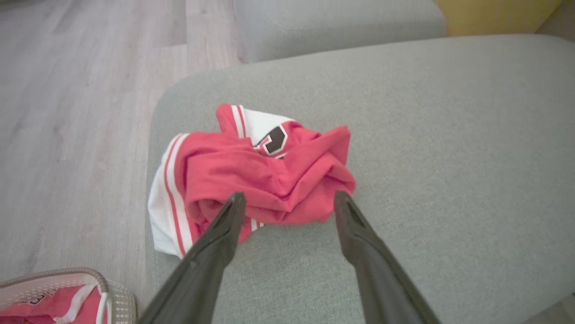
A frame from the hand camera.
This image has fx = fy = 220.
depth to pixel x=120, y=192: 68 cm
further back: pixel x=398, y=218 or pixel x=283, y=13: pixel x=283, y=13
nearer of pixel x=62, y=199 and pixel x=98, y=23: pixel x=62, y=199
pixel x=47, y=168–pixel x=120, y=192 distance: 29 cm
